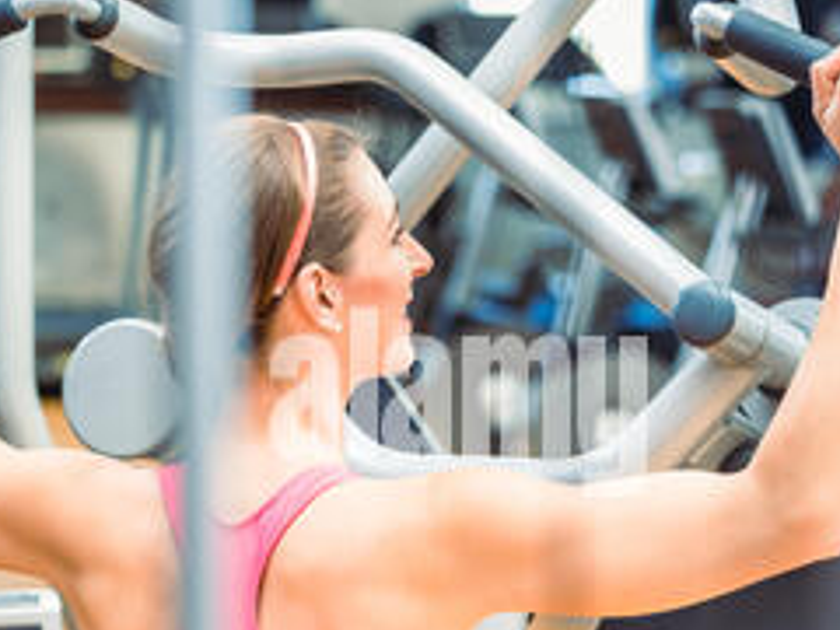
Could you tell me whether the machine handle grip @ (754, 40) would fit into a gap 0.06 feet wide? No.
